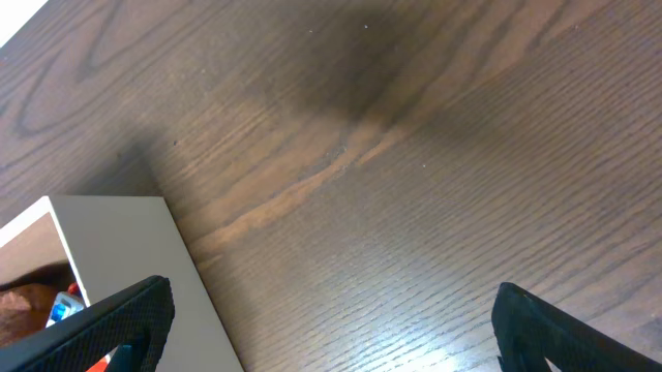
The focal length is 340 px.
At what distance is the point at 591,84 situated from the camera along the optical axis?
0.22 m

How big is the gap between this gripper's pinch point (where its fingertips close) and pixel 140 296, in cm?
4.9

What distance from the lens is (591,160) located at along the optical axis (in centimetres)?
21.6

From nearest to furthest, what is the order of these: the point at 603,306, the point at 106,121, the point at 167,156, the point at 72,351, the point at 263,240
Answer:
the point at 72,351, the point at 603,306, the point at 263,240, the point at 167,156, the point at 106,121

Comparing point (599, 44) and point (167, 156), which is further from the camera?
point (167, 156)

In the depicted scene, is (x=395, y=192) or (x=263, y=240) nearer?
(x=395, y=192)

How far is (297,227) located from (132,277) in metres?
0.12

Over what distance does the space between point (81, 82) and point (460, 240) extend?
0.39m

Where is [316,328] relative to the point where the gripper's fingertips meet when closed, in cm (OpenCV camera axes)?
(-0.9, 7.7, 16.6)

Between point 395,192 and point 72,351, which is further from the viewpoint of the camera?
point 395,192

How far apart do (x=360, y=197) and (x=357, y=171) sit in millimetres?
21

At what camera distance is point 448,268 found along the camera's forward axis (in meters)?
0.24

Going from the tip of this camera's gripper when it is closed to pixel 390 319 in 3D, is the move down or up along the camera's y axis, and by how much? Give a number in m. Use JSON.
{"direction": "down", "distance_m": 0.064}

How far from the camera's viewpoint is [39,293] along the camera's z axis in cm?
28.4

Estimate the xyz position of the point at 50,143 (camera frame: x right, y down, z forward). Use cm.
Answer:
(-29.2, -4.4, 34.9)

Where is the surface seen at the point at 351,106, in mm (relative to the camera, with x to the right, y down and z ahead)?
(18, -61, 262)

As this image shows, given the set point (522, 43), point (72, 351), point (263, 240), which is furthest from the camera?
point (263, 240)

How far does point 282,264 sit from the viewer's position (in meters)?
0.27

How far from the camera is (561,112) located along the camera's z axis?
0.22m

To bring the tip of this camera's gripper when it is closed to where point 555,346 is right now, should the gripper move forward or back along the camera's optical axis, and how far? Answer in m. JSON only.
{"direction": "back", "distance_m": 0.027}

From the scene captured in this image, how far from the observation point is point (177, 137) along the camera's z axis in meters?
0.30

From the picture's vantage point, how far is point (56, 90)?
1.150 ft

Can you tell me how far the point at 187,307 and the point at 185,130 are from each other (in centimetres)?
15.2

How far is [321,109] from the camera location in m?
0.27

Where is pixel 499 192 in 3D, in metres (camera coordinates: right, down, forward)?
(0.118, 0.006, 0.230)

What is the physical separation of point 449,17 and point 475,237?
16.1 centimetres
